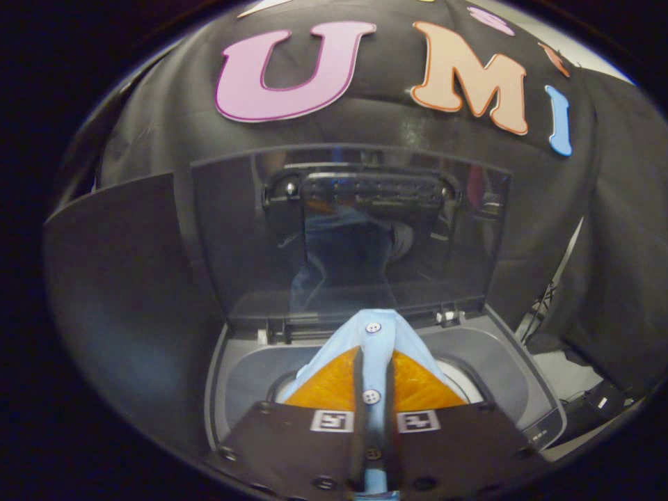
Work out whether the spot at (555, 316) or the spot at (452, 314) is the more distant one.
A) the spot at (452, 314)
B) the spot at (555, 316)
B) the spot at (555, 316)
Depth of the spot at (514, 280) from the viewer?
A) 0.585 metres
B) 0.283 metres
A) 0.585 metres
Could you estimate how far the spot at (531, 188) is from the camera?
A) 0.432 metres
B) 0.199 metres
A) 0.432 metres
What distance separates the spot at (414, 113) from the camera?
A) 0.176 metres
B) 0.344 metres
B) 0.344 metres
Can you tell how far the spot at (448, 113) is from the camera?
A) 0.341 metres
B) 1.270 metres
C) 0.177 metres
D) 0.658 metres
A) 0.341 metres
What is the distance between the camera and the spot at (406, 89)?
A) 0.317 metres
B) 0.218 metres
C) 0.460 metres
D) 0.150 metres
A) 0.317 metres
